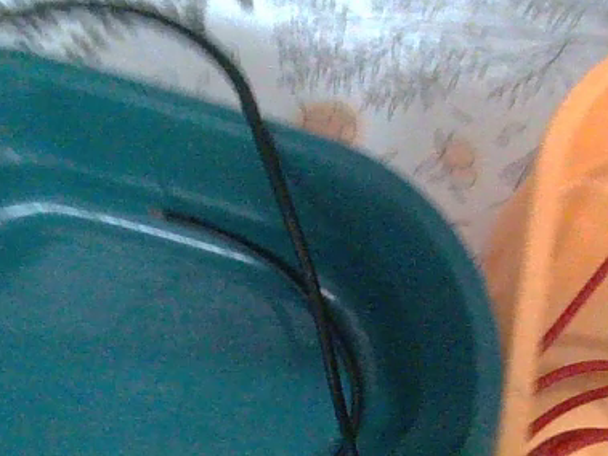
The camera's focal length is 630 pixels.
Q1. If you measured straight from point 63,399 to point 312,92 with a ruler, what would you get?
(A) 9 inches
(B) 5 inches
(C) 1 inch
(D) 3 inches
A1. (B)

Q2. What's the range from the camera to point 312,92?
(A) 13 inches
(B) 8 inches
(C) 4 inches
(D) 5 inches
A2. (B)

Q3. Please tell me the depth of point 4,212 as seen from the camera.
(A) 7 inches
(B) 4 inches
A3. (A)

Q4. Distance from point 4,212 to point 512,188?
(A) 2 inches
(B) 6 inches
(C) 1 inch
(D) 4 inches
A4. (B)

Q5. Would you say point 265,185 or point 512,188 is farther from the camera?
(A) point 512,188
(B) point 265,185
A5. (A)

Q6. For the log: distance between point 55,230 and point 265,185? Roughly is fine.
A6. 3 inches

